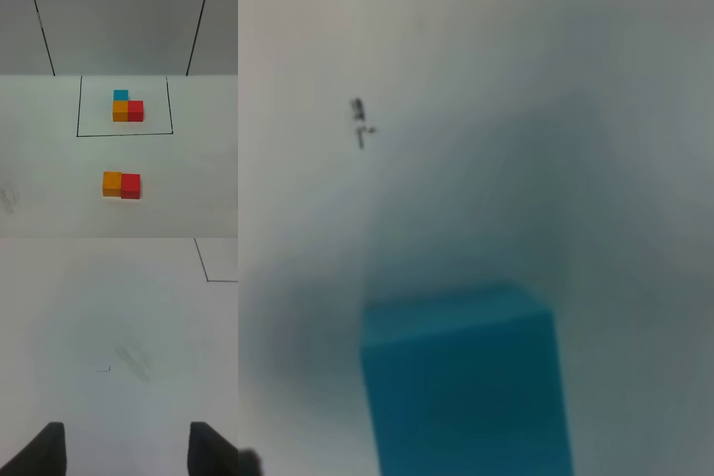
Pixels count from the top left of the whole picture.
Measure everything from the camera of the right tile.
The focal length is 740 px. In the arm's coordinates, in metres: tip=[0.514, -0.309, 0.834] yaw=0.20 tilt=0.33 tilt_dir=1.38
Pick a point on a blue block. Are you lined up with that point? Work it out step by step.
Blue block: pixel (466, 399)
Spot straight below the gripper: (495, 417)
Error right in the image ≈ -0.006 m
Error up in the image ≈ 0.004 m
Image right, in the arm's axes = (cos(yaw), sin(yaw)) = (cos(0.20), sin(0.20)) = (0.980, 0.199)
Image up, in the arm's axes = (-sin(yaw), cos(yaw)) = (-0.199, 0.980)
Move = error right × image right + error up × image up = -0.006 × (0.980, 0.199) + 0.004 × (-0.199, 0.980) = (-0.007, 0.003) m
Target = tip + move = (0.514, -0.309) + (-0.007, 0.003) = (0.507, -0.306) m
Length of the move = √((-0.007)² + 0.003²) = 0.008 m
Lined up (within 0.02 m)? 0.008 < 0.02, so yes
